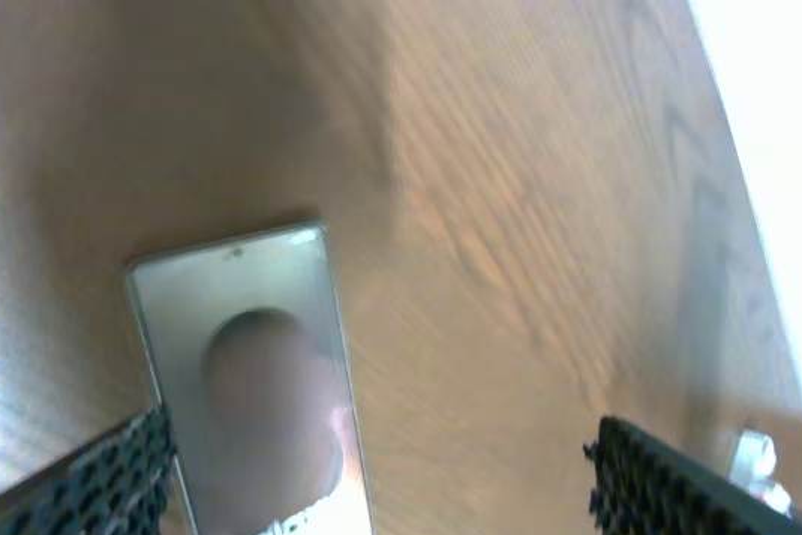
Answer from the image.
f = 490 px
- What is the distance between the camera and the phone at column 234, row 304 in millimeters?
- That's 183 mm.
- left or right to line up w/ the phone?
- Left, judging by the image.
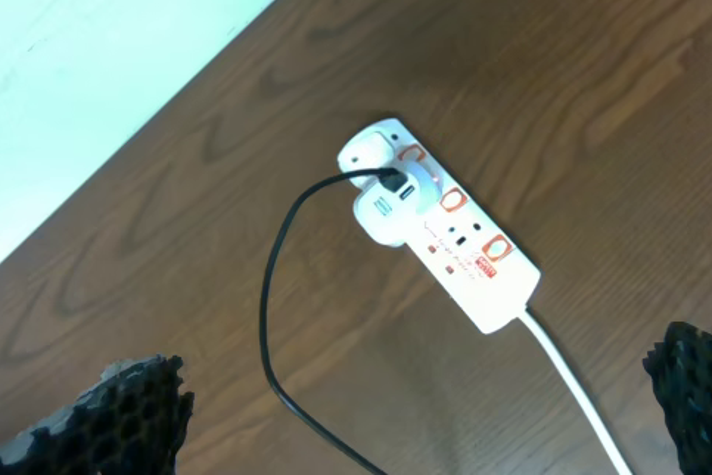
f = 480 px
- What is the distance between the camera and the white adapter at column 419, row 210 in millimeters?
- That's 378 mm.
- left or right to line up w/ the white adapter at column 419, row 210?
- Right, judging by the image.
